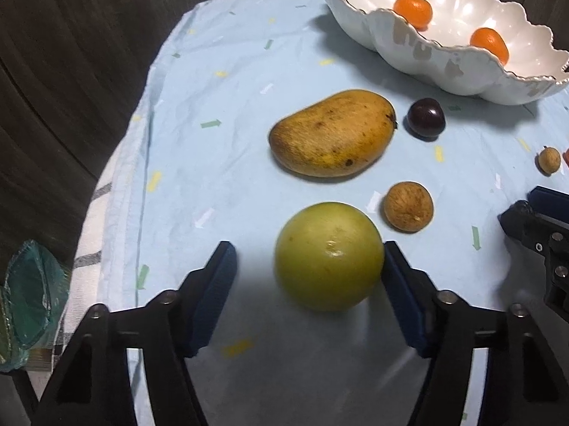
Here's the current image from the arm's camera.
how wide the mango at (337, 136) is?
About 45 mm.

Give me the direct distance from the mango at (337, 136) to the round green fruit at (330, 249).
About 63 mm.

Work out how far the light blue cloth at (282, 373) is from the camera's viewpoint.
About 97 mm.

